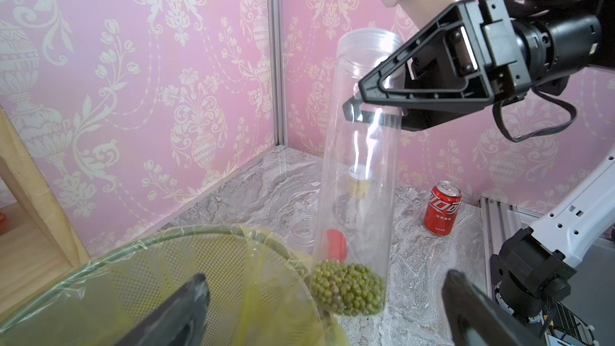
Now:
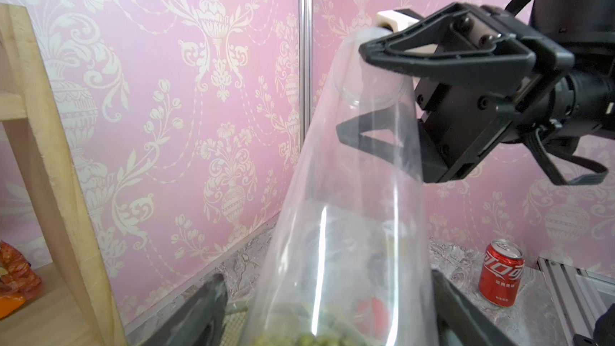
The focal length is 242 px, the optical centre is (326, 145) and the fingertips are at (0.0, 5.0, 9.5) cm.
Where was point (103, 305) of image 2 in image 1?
[63, 234]
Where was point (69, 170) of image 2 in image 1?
out of view
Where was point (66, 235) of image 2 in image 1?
[11, 174]
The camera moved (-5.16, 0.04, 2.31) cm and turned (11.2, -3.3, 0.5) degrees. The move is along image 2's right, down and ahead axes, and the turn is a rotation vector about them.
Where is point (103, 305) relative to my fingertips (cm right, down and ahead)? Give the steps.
Match in image 1: (63, 234)
Lens distortion: small
With the camera's turn undone = (63, 234) rotated by (-11.2, 3.3, -0.5) degrees = (70, 287)
Disparity in x = 70 - 103 = -33 px
Pixels from centre = 70 - 326 = -256 px
Depth = (focal length * move right - pixels from centre * move ahead) / disparity = (242 * (-5.16) - (-256) * 2.31) / (-33) = (-1248.72 - (-591.36)) / (-33) = -657.36 / (-33) = 19.9 cm
Right of the camera: about -18.4 cm
Down from the camera: about 12.3 cm
From the fingertips = (right, down, depth) - fingertips = (-18.4, 12.3, 19.9) - (0.0, 5.0, 9.5) = (-18.4, 7.3, 10.4) cm
Would the fingertips close on that exact spot? no
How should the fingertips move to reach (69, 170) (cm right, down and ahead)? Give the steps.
Match in image 1: out of view, so can't triangulate
Depth: about 17.6 cm
Right of the camera: about -18.8 cm
Down from the camera: about 1.7 cm
From the fingertips = (right, down, depth) - fingertips = (-18.8, 1.7, 17.6) - (0.0, 5.0, 9.5) = (-18.8, -3.3, 8.1) cm
Would the fingertips close on that exact spot? no
